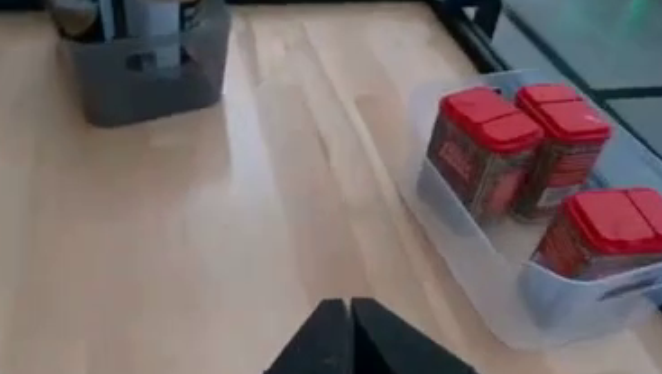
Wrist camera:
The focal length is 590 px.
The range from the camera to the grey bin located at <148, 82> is 487 mm.
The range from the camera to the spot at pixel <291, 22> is 670 mm.
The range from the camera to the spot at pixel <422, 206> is 441 mm.
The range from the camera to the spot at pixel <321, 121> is 537 mm.
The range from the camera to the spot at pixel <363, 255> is 423 mm.
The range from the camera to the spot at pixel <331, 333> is 88 mm.
